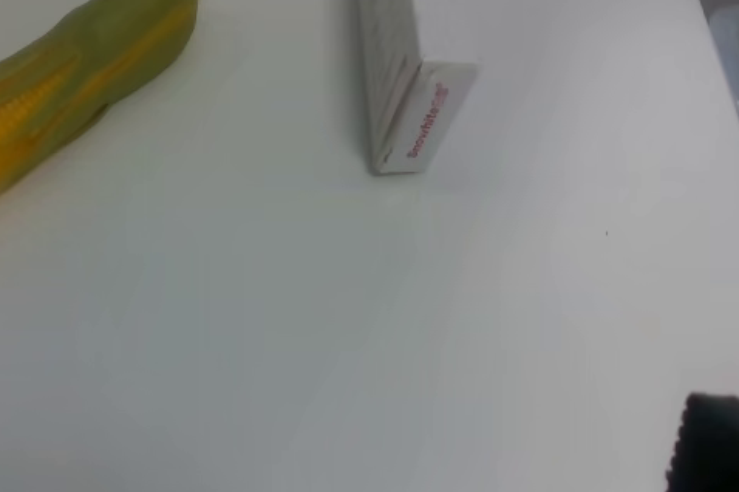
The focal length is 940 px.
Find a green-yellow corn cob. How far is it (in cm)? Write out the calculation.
Pixel: (50, 92)
Edge pixels: (27, 46), (82, 130)
Span in pixels = √((82 − 27)² + (130 − 46)²) = 100 px
True span ≈ 4.8 cm
Distance = focal length × true span ÷ span in pixels = 940 × 4.8 ÷ 100 = 45.1 cm
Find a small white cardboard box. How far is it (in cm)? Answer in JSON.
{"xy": [421, 56], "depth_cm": 41.3}
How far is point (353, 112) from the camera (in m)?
0.50
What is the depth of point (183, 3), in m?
0.49
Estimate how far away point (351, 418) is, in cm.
40.1
